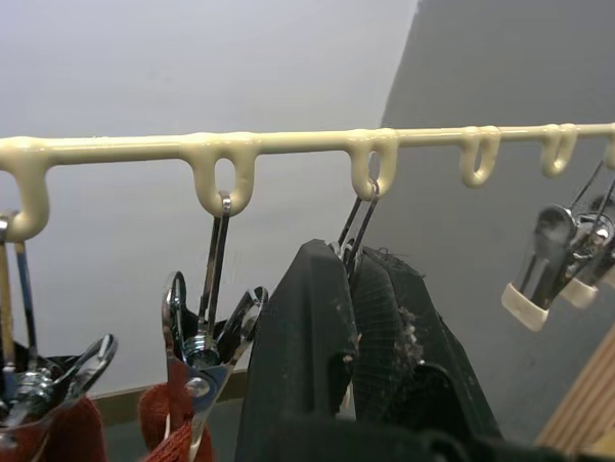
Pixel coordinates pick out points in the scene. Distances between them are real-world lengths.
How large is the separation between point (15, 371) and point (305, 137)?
0.341 feet

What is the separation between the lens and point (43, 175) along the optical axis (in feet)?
0.312

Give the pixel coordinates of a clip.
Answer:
[355,241]

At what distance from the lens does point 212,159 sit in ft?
0.328

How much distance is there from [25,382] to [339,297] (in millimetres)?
102

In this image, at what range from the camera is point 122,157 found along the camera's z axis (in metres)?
0.100

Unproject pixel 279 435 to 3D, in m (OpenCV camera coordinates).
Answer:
(-0.003, 0.025, 0.049)

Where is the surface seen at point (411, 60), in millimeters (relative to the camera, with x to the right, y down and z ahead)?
(211, -342, 803)

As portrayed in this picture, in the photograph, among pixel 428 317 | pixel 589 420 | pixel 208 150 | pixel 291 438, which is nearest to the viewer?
pixel 291 438

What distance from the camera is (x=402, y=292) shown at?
76 mm

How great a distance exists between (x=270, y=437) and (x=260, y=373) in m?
0.014

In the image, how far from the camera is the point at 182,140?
0.324 ft

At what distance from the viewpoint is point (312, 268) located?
78 mm

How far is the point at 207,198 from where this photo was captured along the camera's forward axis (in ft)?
0.345

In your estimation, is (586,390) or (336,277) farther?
(586,390)

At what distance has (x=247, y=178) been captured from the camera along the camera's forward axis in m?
0.106

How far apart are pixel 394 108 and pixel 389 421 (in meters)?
0.864

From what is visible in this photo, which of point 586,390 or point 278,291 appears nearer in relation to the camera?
point 278,291
